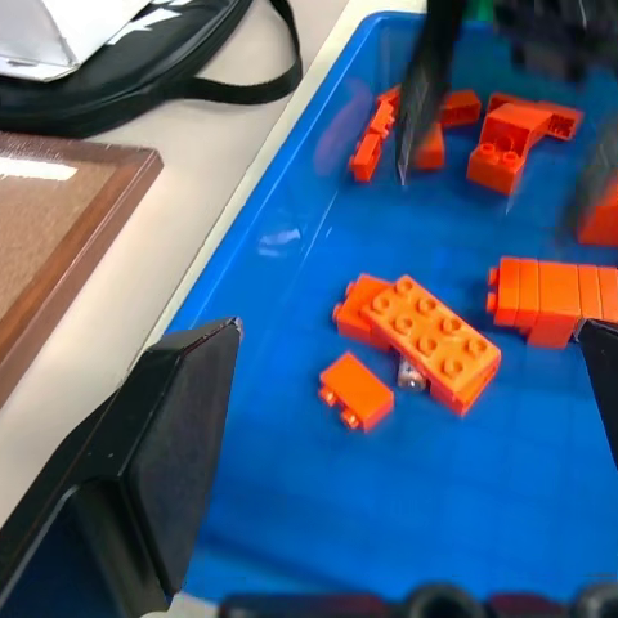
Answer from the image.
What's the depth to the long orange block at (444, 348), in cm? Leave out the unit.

21.6

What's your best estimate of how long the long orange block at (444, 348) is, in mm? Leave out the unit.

59

